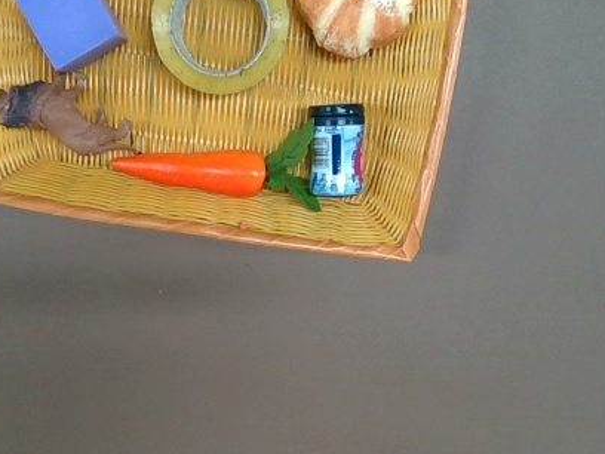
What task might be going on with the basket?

perhaps picking or placing objects in it

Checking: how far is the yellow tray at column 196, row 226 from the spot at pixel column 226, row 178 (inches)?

Around 2.1 in

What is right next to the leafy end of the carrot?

a small bottle with a black lid

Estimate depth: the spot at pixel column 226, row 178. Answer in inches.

Around 20.3 in

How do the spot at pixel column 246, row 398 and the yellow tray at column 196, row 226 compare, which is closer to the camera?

The yellow tray at column 196, row 226

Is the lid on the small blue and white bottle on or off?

on

